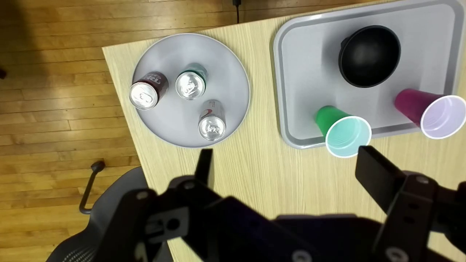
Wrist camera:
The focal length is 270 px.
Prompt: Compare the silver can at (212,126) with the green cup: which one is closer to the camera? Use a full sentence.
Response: Of the silver can at (212,126) and the green cup, the camera is closer to the silver can.

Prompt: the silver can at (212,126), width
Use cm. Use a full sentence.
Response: In reality, the silver can at (212,126) is 5.2 cm wide.

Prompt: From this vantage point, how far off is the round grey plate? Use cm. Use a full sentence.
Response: From the lens, the round grey plate is about 62.7 cm away.

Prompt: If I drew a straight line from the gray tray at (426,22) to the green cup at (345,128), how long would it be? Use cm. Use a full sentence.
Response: Between the gray tray at (426,22) and the green cup at (345,128), the distance is 28.0 cm.

